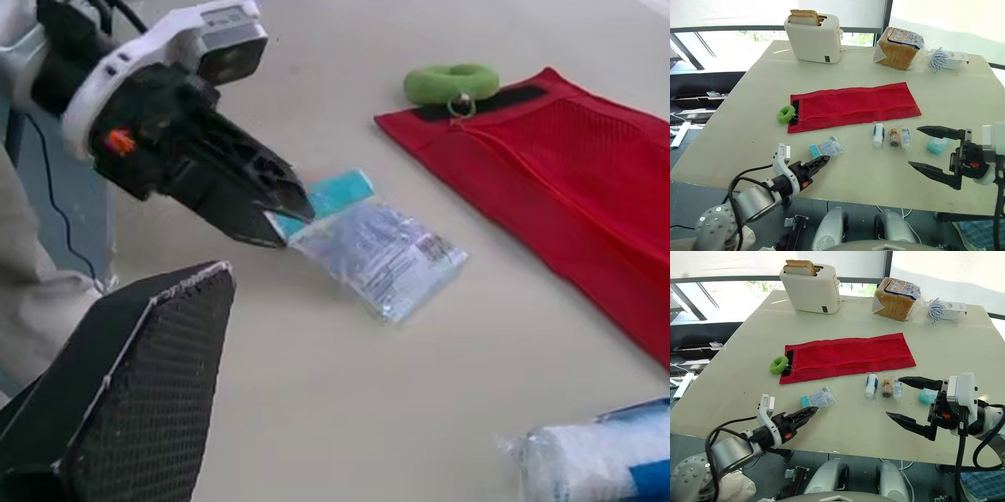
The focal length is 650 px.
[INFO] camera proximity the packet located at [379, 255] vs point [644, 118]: packet located at [379, 255]
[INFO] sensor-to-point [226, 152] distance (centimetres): 32.4
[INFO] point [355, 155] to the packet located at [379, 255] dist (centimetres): 11.5
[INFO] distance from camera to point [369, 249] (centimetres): 39.1
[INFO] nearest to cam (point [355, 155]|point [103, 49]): point [103, 49]
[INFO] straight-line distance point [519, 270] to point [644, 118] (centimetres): 19.7
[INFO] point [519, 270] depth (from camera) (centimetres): 37.4
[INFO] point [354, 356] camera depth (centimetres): 33.0
